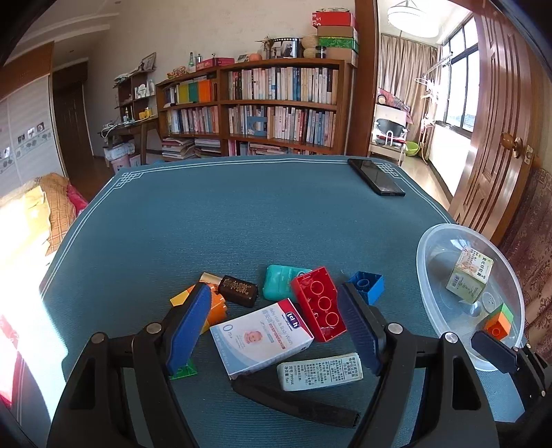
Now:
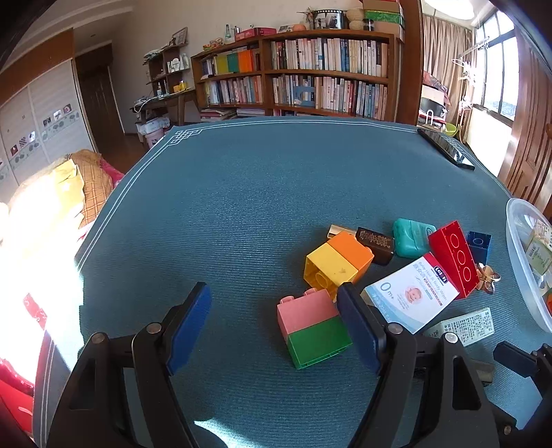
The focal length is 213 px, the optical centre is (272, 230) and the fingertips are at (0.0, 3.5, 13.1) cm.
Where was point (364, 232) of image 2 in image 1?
[228, 280]
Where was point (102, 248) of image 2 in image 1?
[59, 281]
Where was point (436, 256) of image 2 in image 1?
[295, 302]
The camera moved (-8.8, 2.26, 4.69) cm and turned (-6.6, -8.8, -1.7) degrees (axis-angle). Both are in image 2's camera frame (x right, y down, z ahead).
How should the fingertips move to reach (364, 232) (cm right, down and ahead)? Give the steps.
Same point in image 1: (228, 280)
Lens distortion: too large to triangulate
Estimated depth ~ 16.3 cm
Right of the camera ~ 7.6 cm
Down from the camera ~ 0.2 cm
From the fingertips = (right, down, depth) - fingertips = (7.6, 0.2, 16.3) - (0.0, 3.5, 13.1) = (7.6, -3.3, 3.2) cm
Would closing now pinch that exact spot? no
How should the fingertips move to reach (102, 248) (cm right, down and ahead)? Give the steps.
Same point in image 1: (59, 281)
Lens distortion: too large to triangulate
Estimated depth ~ 19.2 cm
Right of the camera ~ -20.1 cm
Down from the camera ~ 2.2 cm
From the fingertips = (right, down, depth) - fingertips = (-20.1, 2.2, 19.2) - (0.0, 3.5, 13.1) = (-20.1, -1.3, 6.1) cm
Would closing now pinch that exact spot? no
